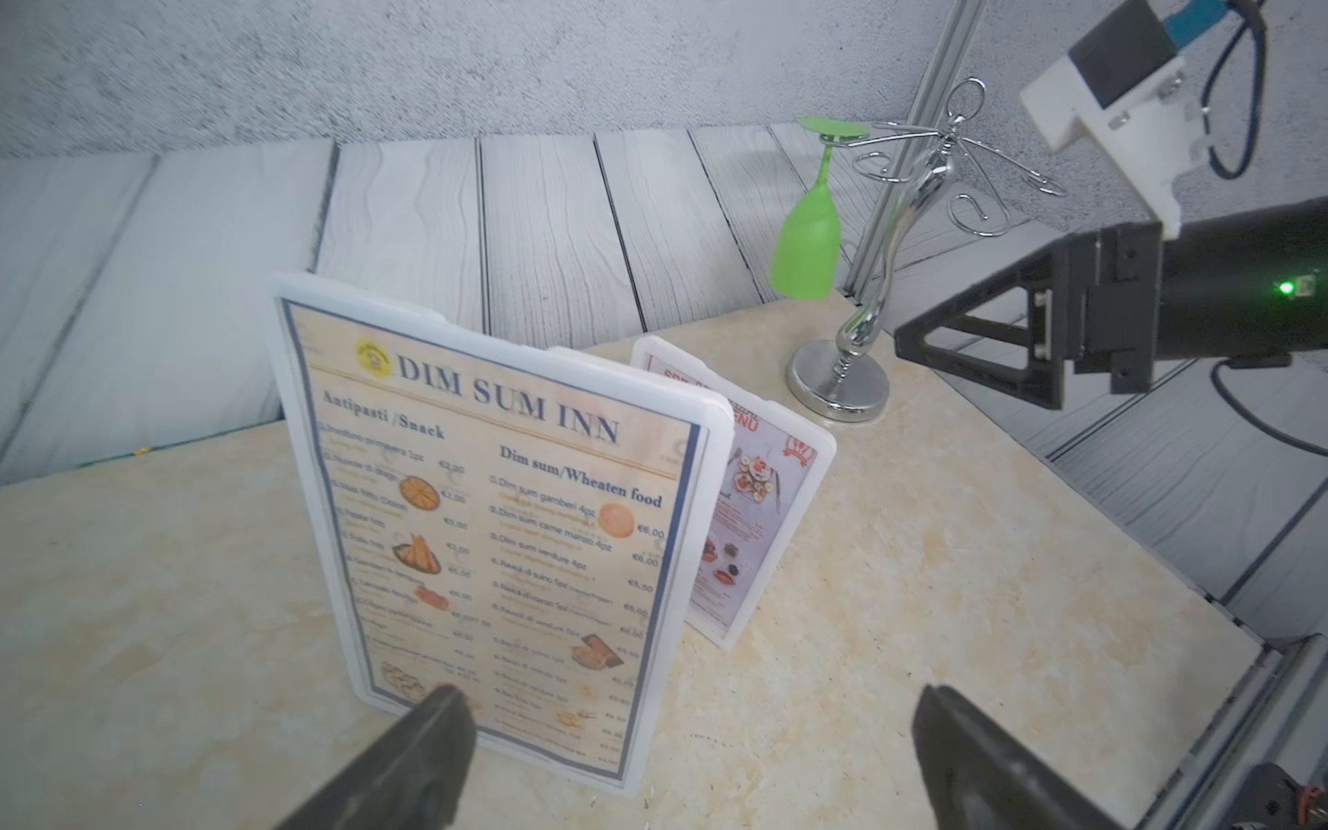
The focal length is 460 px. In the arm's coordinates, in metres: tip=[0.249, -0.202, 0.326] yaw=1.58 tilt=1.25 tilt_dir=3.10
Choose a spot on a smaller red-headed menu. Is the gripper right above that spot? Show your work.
Smaller red-headed menu: pixel (746, 517)
Spot straight below the gripper: below the image
Error right in the image ≈ 0.076 m
Error up in the image ≈ 0.172 m
Image right, in the arm's axes = (cos(yaw), sin(yaw)) = (cos(1.58), sin(1.58)) = (-0.009, 1.000)
Image up, in the arm's axes = (-sin(yaw), cos(yaw)) = (-1.000, -0.009)
Move = error right × image right + error up × image up = 0.076 × (-0.009, 1.000) + 0.172 × (-1.000, -0.009) = (-0.173, 0.074) m
Goal = tip + move = (0.249, -0.202) + (-0.173, 0.074) = (0.076, -0.128) m
Length of the move = √((-0.173)² + 0.074²) = 0.188 m
Lined up (within 0.02 m)? 0.188 ≥ 0.02, so no
